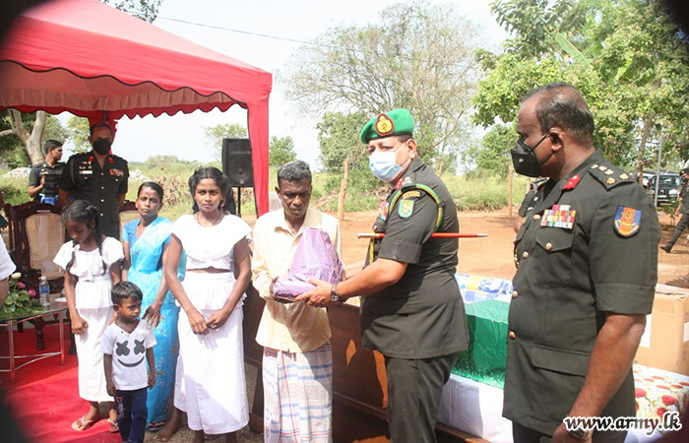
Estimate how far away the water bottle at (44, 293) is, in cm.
463.3
